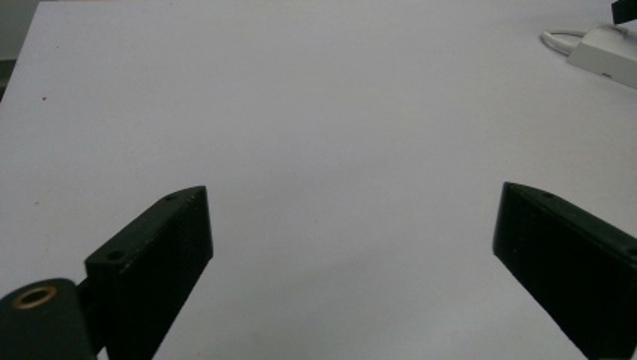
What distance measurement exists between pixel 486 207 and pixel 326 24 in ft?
0.865

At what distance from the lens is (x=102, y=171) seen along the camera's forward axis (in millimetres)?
196

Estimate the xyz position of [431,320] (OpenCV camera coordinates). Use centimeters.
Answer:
(5.4, 6.7, 15.4)

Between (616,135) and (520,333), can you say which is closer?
(520,333)

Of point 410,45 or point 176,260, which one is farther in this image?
point 410,45

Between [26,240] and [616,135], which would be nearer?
[26,240]

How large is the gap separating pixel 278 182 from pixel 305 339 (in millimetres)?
93

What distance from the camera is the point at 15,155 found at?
19.8cm

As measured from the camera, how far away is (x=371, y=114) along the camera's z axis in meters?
0.258

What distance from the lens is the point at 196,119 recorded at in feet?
0.771

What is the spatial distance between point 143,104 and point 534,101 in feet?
1.084

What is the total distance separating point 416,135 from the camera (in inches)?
9.67

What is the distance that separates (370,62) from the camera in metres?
0.313

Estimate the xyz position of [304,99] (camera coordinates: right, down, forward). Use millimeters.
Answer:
(-12, -65, 263)

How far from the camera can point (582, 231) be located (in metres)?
0.068

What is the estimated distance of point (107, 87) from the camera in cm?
25.0

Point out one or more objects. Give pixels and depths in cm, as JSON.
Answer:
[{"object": "strip", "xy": [606, 51], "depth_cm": 32.7}]

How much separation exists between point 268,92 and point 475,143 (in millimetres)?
167
